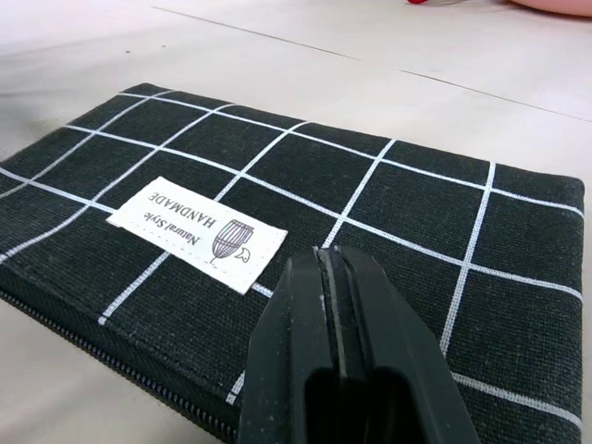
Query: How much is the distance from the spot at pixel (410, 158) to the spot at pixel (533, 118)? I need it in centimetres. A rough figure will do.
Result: 11
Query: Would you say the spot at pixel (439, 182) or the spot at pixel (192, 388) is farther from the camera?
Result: spot at pixel (439, 182)
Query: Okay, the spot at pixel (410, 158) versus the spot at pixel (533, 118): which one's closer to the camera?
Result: spot at pixel (410, 158)
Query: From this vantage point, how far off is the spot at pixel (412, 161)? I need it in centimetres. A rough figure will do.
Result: 15
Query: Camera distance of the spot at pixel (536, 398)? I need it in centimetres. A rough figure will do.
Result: 8
